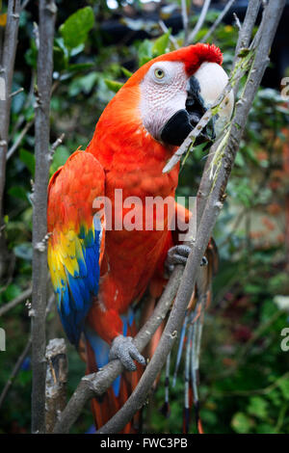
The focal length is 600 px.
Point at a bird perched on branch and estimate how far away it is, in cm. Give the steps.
Position in the image: (120, 212)
Edges: (97, 426), (170, 53)
Size in the image = √((170 - 97)² + (426 - 53)²) = 380 px
True size ≈ 46.0 cm
Distance = focal length × true size / size in the image = 600 × 46.0 / 380 = 72.6 cm
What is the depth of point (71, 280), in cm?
73.3
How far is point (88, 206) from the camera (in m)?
0.713
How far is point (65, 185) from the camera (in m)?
0.720
